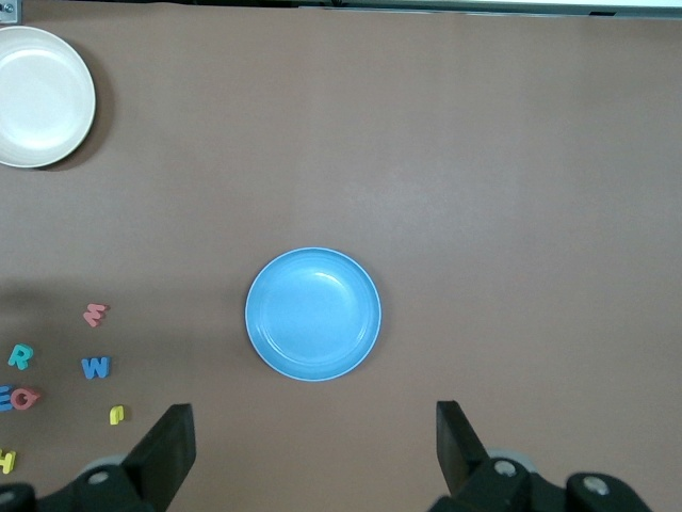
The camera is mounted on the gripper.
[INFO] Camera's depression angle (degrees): 88
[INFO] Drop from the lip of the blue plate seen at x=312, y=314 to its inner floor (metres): 0.015
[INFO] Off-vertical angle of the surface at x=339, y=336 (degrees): 88
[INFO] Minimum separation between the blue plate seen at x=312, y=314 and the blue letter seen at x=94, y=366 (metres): 0.219
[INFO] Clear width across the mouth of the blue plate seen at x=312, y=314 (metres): 0.185
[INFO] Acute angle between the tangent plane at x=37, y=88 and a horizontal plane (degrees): 1
